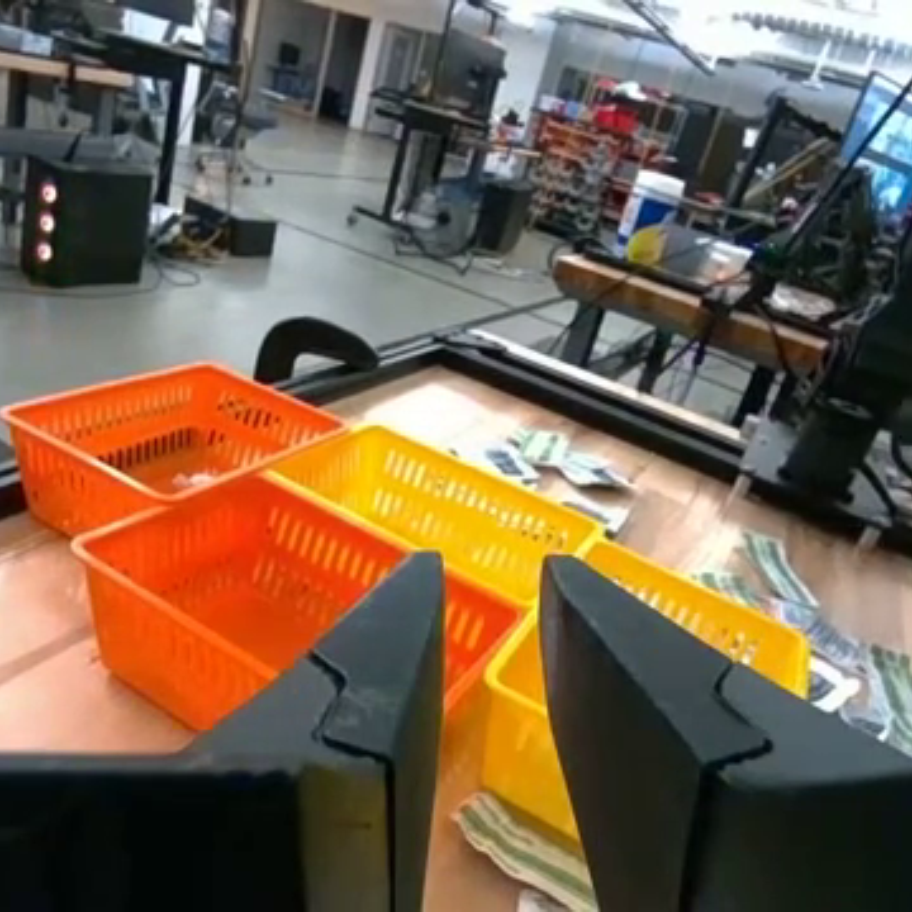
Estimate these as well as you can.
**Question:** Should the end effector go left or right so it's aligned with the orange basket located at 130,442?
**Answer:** Left

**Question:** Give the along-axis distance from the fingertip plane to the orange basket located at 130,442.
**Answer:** 346 millimetres

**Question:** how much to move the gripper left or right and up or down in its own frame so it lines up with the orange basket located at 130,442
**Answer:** 178 millimetres left, 93 millimetres down

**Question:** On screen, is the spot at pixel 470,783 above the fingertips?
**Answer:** No

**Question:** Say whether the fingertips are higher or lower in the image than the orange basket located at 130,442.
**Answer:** Lower

